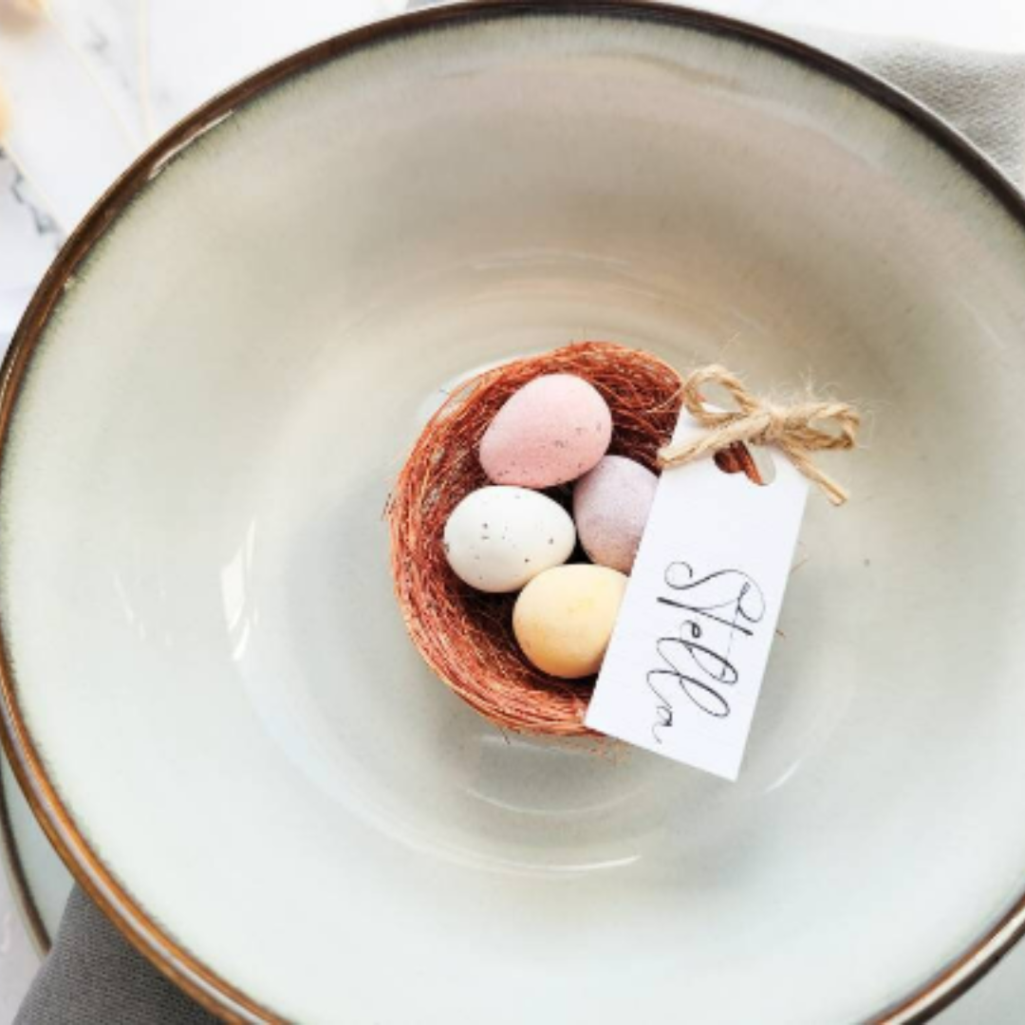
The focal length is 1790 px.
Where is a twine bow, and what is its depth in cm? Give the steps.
Location: (767, 428)
Opposite edges: (684, 408), (853, 443)
Size in the image = √((853 − 684)² + (443 − 408)²) = 173 px
Actual size ≈ 3.4 cm
Distance from the camera = focal length × actual size ÷ size in the image = 1790 × 3.4 ÷ 173 = 35.2 cm
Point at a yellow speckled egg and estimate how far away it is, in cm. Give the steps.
Location: (568, 618)
Opposite edges: (537, 667), (603, 566)
Size in the image = √((603 − 537)² + (667 − 566)²) = 121 px
Actual size ≈ 2.4 cm
Distance from the camera = focal length × actual size ÷ size in the image = 1790 × 2.4 ÷ 121 = 35.5 cm
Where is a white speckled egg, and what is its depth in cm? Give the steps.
Location: (507, 537)
Opposite edges: (445, 549), (574, 527)
Size in the image = √((574 − 445)² + (549 − 527)²) = 131 px
Actual size ≈ 2.6 cm
Distance from the camera = focal length × actual size ÷ size in the image = 1790 × 2.6 ÷ 131 = 35.5 cm
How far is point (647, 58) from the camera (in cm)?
37.2
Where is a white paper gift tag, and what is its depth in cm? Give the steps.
Location: (700, 611)
Opposite edges: (663, 753), (771, 451)
Size in the image = √((771 − 663)² + (753 − 451)²) = 321 px
Actual size ≈ 6.3 cm
Distance from the camera = focal length × actual size ÷ size in the image = 1790 × 6.3 ÷ 321 = 35.1 cm
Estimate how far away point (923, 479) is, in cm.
39.0
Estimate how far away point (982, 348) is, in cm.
37.6
